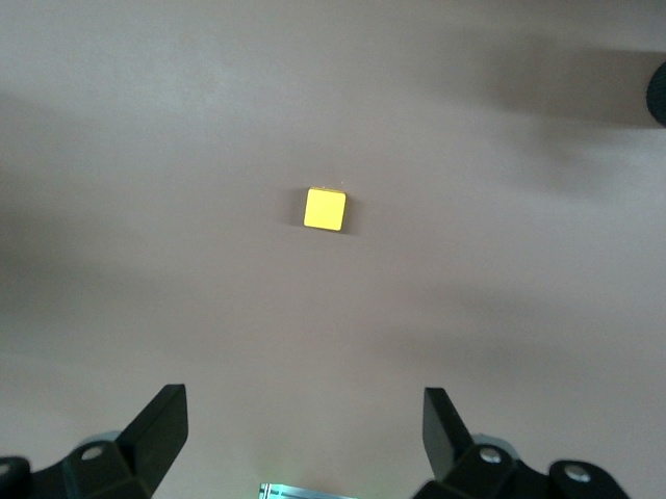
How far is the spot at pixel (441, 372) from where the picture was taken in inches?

Approximately 25.1 in.

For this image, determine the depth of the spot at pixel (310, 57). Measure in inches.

Approximately 21.4 in.

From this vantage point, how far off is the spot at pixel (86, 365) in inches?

Approximately 25.6 in.

